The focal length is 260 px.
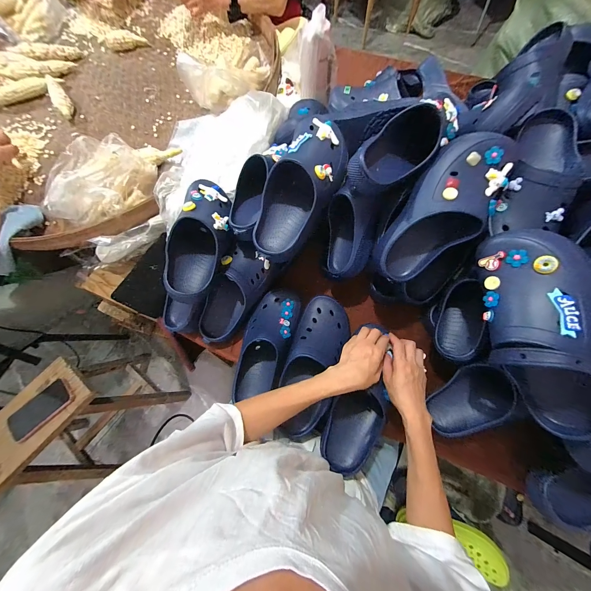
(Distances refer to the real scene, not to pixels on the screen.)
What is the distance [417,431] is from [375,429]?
0.095 meters

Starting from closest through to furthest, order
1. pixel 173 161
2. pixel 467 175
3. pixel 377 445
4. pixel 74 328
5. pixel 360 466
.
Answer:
pixel 467 175 → pixel 360 466 → pixel 377 445 → pixel 173 161 → pixel 74 328

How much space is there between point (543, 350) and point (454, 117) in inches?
16.85

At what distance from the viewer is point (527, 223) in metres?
0.441

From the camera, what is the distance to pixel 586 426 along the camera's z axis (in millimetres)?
352

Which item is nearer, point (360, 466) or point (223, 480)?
point (223, 480)

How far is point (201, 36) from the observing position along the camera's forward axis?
96.0 centimetres

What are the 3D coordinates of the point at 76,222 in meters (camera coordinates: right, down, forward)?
(-0.565, -0.188, 0.669)

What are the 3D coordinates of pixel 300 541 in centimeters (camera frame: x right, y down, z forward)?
(0.4, 19.8, 20.8)

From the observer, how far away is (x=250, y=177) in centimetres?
53.2

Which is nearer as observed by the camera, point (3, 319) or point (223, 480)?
point (223, 480)

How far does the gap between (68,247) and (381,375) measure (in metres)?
0.789

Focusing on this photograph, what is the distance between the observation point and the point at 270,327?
0.555m

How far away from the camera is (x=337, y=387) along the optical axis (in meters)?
0.435

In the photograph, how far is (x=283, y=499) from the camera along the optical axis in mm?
247

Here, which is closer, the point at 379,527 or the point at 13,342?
the point at 379,527

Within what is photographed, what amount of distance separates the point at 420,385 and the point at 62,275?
107.4 centimetres

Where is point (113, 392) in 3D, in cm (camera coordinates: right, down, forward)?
(-86.1, 46.0, 122.5)

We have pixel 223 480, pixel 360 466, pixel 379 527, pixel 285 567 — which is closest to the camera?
pixel 285 567

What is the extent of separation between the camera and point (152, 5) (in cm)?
103.9

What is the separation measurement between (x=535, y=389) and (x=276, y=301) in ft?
1.537

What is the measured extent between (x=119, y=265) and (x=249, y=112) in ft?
1.628

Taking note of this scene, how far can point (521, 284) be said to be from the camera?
14.81 inches
